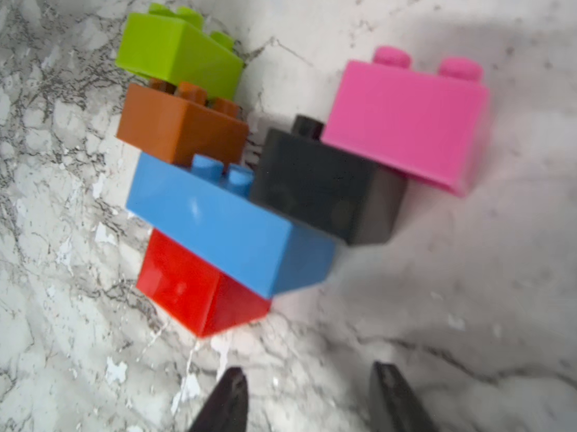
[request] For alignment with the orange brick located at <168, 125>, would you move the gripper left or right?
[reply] left
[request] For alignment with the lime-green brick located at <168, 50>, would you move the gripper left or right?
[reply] left
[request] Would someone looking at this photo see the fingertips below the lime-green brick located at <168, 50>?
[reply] yes
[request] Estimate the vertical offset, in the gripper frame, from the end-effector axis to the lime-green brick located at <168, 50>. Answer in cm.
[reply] up by 7.5 cm
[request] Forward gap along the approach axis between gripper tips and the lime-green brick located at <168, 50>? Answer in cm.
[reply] 5.9 cm
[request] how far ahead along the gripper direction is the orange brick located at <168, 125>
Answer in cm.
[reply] 4.5 cm
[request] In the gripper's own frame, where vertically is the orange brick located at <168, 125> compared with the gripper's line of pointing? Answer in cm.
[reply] up by 5.5 cm
